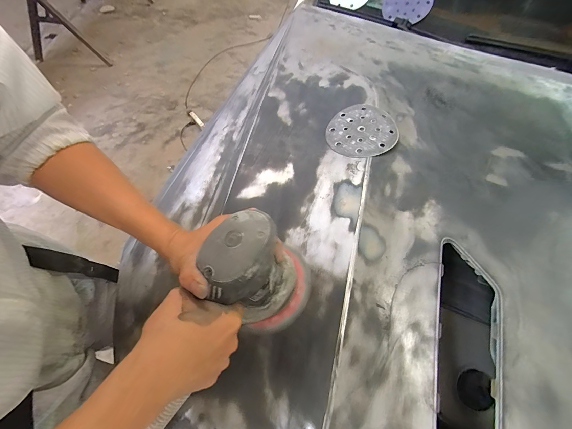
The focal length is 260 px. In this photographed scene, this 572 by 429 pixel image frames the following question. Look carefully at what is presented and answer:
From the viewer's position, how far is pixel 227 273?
0.26 m

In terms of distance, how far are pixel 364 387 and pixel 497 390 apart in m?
0.17

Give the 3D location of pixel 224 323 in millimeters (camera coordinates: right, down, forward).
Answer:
(-63, 111, 264)

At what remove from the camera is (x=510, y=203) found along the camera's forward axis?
459mm

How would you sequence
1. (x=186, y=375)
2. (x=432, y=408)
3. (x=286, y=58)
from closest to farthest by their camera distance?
(x=186, y=375) < (x=432, y=408) < (x=286, y=58)

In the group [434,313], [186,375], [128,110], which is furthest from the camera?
[128,110]

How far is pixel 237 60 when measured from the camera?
228.6cm

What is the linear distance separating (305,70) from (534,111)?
1.730 feet

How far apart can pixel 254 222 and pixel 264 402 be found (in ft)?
0.85

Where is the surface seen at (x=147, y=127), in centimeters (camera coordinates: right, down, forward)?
(-96.1, -60.5, 179.3)

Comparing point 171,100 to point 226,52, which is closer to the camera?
point 171,100

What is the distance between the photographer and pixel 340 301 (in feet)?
1.25

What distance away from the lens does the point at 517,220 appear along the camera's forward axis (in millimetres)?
441

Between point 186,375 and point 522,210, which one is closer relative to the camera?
point 186,375

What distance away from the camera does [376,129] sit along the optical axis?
1.724 ft

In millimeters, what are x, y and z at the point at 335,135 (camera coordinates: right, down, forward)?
(103, -165, 539)

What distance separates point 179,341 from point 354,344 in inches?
9.41

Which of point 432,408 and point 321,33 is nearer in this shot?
point 432,408

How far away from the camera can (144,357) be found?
8.58 inches

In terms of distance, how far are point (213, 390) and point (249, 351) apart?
0.232 ft

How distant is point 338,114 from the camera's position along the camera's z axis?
0.56m

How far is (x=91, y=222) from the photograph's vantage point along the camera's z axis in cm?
142.8

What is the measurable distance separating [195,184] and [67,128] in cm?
26.1
